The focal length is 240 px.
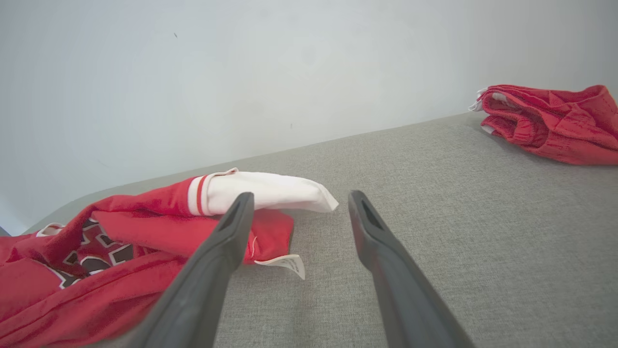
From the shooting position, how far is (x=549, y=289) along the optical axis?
0.466ft

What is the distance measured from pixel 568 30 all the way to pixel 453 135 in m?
0.403

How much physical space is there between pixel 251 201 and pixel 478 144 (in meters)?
0.304

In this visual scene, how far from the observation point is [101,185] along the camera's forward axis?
71.6 cm

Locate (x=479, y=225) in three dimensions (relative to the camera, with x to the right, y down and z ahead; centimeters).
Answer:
(13.7, 2.8, 19.1)

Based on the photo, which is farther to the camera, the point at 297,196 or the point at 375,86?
the point at 375,86

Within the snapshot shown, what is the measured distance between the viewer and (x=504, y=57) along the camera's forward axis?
0.471m

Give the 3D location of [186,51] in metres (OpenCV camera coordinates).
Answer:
(-0.275, -0.308, 0.518)

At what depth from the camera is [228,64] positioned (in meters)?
0.526

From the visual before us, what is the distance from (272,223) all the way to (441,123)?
1.075 ft

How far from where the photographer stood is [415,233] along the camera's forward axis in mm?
199

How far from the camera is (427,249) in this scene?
0.185m

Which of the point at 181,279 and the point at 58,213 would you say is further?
the point at 58,213

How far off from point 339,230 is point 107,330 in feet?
0.683

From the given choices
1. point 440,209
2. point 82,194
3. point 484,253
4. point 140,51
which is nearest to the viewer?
point 484,253

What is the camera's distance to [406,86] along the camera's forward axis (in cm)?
51.9

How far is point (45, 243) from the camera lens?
0.203 metres
